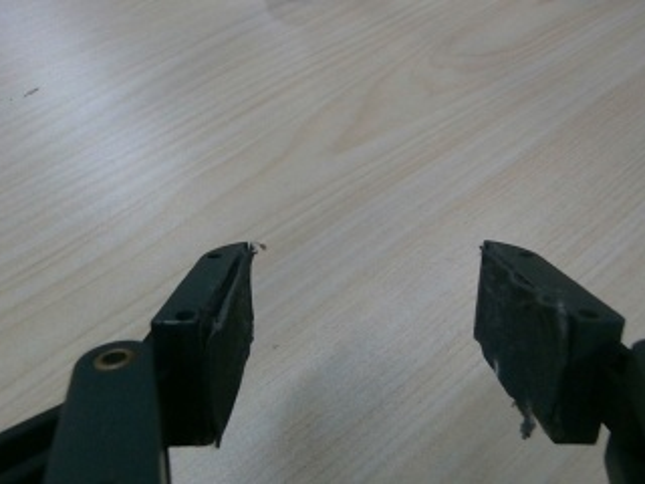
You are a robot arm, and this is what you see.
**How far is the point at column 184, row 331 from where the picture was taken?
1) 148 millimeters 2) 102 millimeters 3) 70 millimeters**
3)

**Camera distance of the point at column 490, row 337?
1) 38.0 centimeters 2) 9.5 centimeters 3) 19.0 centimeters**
2)

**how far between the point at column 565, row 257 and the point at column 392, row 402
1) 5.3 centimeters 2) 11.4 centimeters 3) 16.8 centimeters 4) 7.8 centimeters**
4)

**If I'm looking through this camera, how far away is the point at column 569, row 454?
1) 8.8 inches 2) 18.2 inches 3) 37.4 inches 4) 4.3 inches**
4)

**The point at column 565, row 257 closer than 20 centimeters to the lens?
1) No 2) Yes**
2)

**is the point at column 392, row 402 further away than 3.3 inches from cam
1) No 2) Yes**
2)

